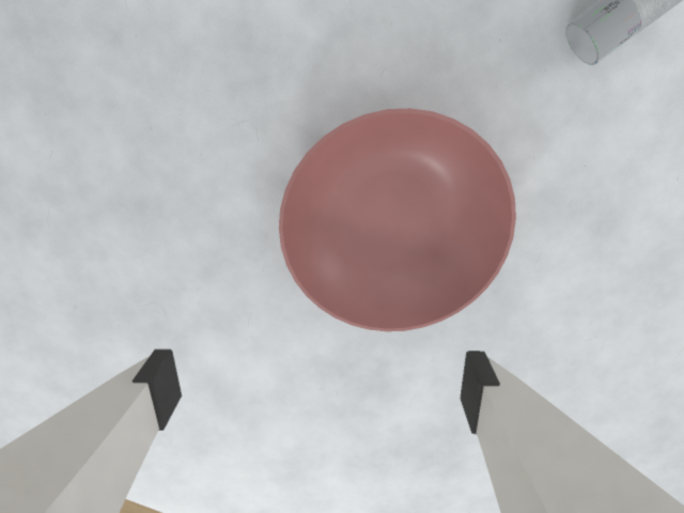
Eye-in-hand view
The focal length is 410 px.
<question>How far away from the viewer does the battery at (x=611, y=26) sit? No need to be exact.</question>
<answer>26 cm</answer>
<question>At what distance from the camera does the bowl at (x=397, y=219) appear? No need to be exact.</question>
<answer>35 cm</answer>
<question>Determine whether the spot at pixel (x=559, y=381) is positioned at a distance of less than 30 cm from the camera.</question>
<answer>nope</answer>
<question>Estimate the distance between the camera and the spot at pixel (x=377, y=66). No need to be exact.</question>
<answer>30 cm</answer>
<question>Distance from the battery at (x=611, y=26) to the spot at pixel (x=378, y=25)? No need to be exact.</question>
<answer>15 cm</answer>
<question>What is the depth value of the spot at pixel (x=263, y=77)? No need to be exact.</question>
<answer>31 cm</answer>
